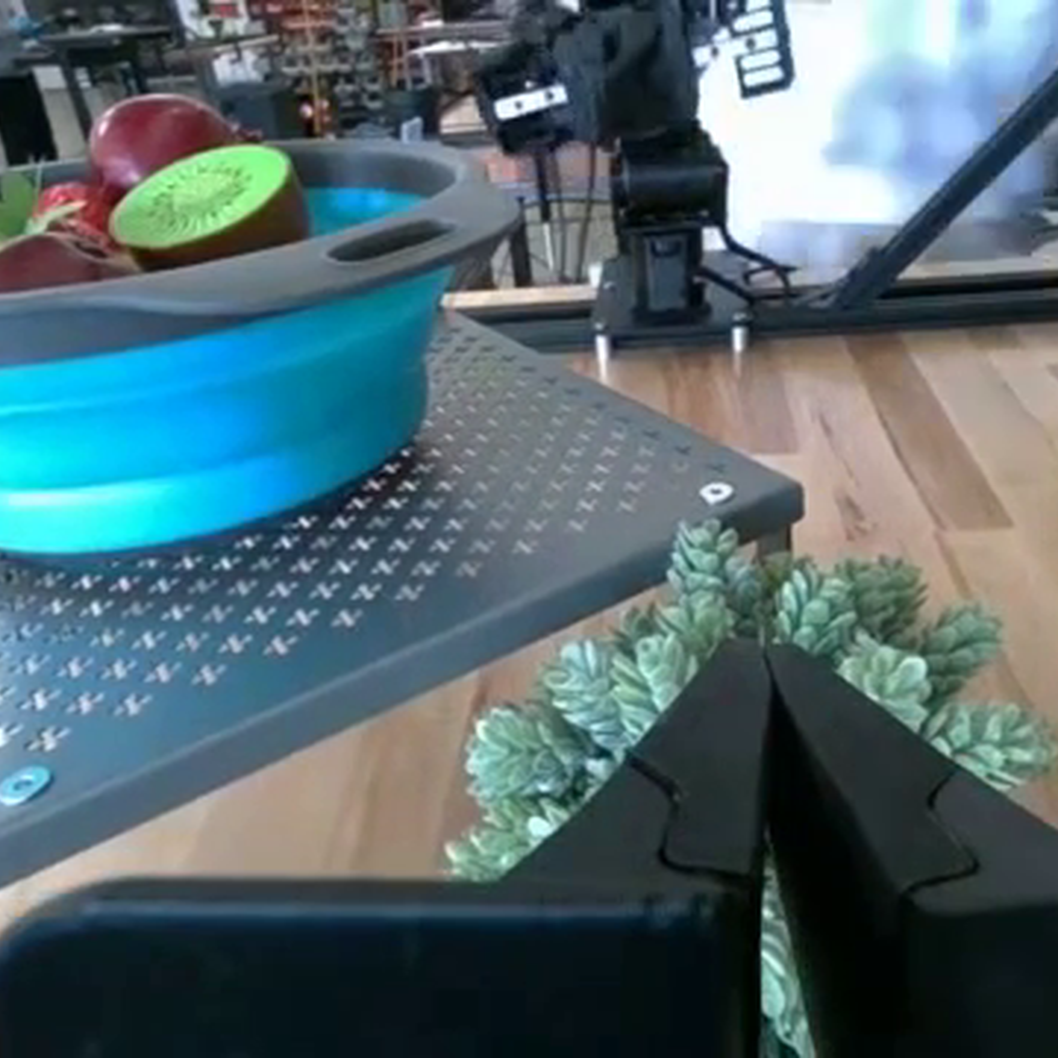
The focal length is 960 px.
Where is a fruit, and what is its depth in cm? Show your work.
Pixel: (139, 204)
Edge pixels: (108, 226), (301, 185)
Size in the image = √((301 − 108)² + (226 − 185)²) = 197 px
Actual size ≈ 5.7 cm
Distance = focal length × actual size / size in the image = 960 × 5.7 / 197 = 27.8 cm
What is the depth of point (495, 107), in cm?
58.5
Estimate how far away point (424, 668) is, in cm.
22.7
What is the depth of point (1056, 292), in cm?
83.4
